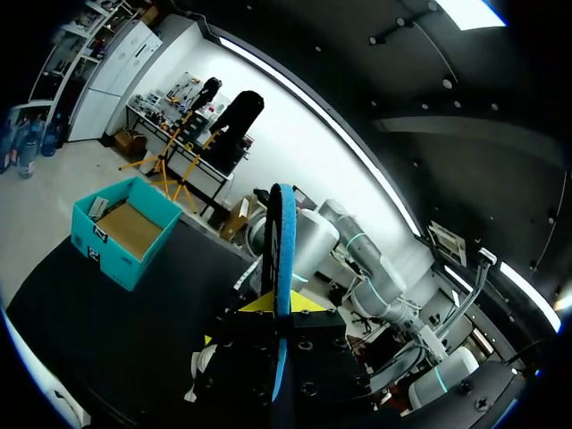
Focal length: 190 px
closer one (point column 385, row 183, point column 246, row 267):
Point column 246, row 267.
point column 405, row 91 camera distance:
1.72 m.
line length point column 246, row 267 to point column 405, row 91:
2.82 m.
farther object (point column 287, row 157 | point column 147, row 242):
Point column 287, row 157.
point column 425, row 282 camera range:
4.53 m.
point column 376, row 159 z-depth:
2.94 m.
